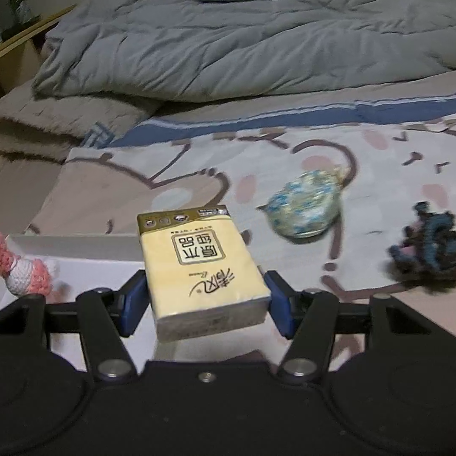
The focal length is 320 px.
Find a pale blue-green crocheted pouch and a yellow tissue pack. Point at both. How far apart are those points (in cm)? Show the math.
Pale blue-green crocheted pouch: pixel (305, 207), depth ≈ 33.6 cm
Yellow tissue pack: pixel (203, 264), depth ≈ 12.5 cm
Difference in the image plane ≈ 10.9 cm
Depth difference = 33.6 - 12.5 = 21.1 cm
Distance = √(difference in the image plane² + depth difference²) = √(10.9² + 21.1²) = 23.7 cm
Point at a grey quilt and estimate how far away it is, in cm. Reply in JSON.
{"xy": [266, 27], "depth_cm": 62.0}
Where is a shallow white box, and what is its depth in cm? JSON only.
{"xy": [83, 247], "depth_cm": 39.6}
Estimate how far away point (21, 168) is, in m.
0.71
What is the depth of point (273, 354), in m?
0.26
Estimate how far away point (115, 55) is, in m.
0.61
